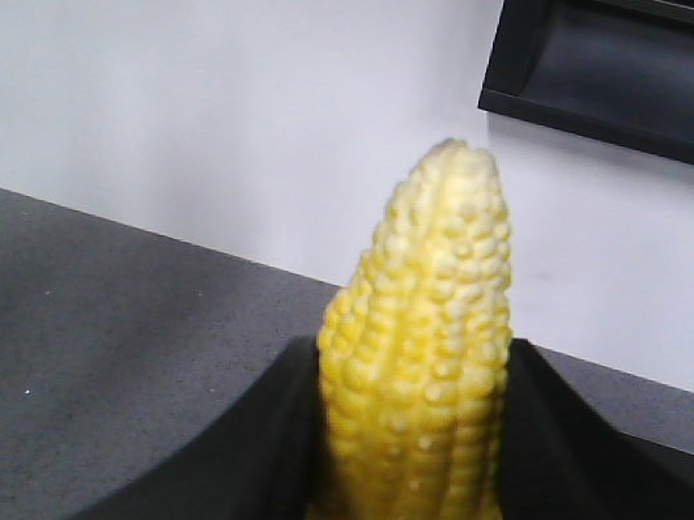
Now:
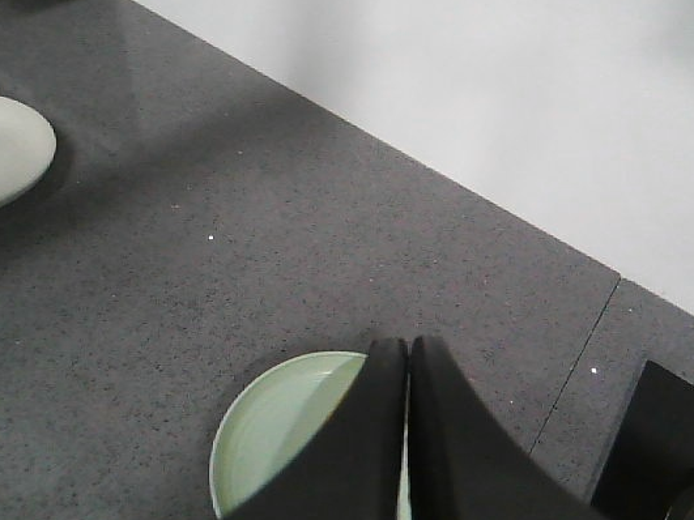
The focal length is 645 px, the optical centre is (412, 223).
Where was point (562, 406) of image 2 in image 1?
hidden
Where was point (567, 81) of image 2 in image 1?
[362, 158]
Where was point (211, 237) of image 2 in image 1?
[31, 384]
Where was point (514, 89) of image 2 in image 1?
[317, 173]
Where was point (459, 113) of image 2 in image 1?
[272, 203]
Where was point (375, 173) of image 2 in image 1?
[202, 277]
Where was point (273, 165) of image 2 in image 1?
[90, 293]
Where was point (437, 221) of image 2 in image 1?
[272, 310]
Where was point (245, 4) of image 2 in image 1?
[31, 138]
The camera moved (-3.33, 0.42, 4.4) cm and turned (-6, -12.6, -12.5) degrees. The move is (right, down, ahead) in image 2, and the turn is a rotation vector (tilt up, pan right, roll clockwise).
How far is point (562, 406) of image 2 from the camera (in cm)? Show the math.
In image 1: hidden, so can't triangulate
Depth: about 61.0 cm
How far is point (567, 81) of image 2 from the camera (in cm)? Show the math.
In image 1: (362, 158)
Lens distortion: small
Without the rotation = (362, 158) rotated by (6, 12.6, 12.5) degrees = (527, 94)
Parallax in x = 527 - 567 = -40 px
Pixels from centre = 527 - 412 = 115 px
Depth = (focal length * move right - pixels from centre * move ahead) / parallax = (645 * (-3.33) - 115 * 4.4) / (-40) = (-2147.85 - 506) / (-40) = -2653.85 / (-40) = 66.3 cm
